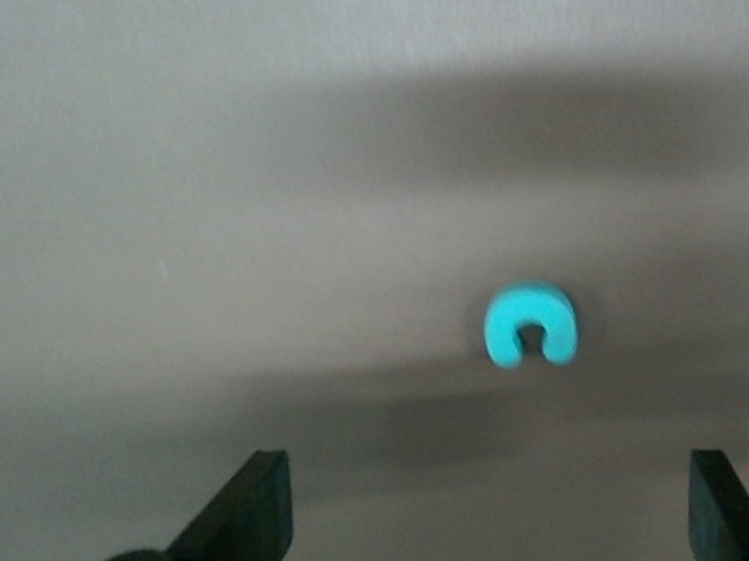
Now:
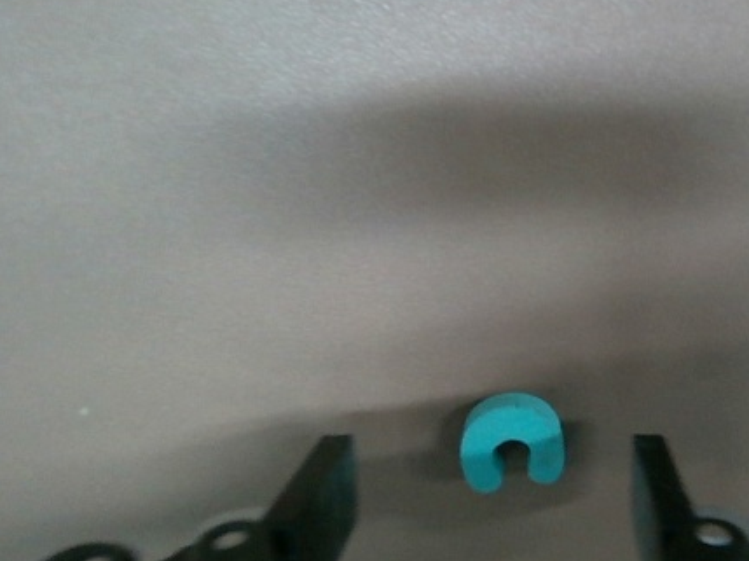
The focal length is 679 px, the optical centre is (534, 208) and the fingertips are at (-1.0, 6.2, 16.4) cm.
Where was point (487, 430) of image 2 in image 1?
[509, 312]
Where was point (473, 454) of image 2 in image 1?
[496, 334]
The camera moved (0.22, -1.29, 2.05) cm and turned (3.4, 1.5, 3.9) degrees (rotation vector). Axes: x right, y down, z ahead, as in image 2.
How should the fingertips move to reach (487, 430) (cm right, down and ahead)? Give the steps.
Match in image 1: (509, 312)
Lens distortion: small
Corrected for the turn = (509, 312) rotated by (-3.4, -1.5, -3.9) degrees = (499, 356)
Disparity in y = 356 - 430 = -74 px
Pixels from centre = 356 - 208 = 148 px
Depth = (focal length * move down - pixels from centre * move ahead) / disparity = (679 * (-1.29) - 148 * 2.05) / (-74) = (-875.91 - 303.4) / (-74) = -1179.31 / (-74) = 15.9 cm
Right of the camera = (x - centre x) * depth / focal length = (487 - 534) * 15.9 / 679 = -1.1 cm
Down from the camera = (y - centre y) * depth / focal length = (430 - 208) * 15.9 / 679 = 5.2 cm
Offset = (right, down, depth) - fingertips = (-1.1, 5.2, 15.9) - (-1.0, 6.2, 16.4) = (-0.1, -1.0, -0.5) cm
Between the fingers? maybe
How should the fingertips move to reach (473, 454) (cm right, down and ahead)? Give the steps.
Match in image 1: (496, 334)
Lens distortion: small
Corrected for the turn = (496, 334) rotated by (-3.4, -1.5, -3.9) degrees = (488, 379)
Disparity in y = 379 - 454 = -75 px
Pixels from centre = 379 - 208 = 171 px
Depth = (focal length * move down - pixels from centre * move ahead) / disparity = (679 * (-1.29) - 171 * 2.05) / (-75) = (-875.91 - 350.55) / (-75) = -1226.46 / (-75) = 16.4 cm
Right of the camera = (x - centre x) * depth / focal length = (473 - 534) * 16.4 / 679 = -1.5 cm
Down from the camera = (y - centre y) * depth / focal length = (454 - 208) * 16.4 / 679 = 5.9 cm
Offset = (right, down, depth) - fingertips = (-1.5, 5.9, 16.4) - (-1.0, 6.2, 16.4) = (-0.5, -0.3, 0.0) cm
Between the fingers? yes
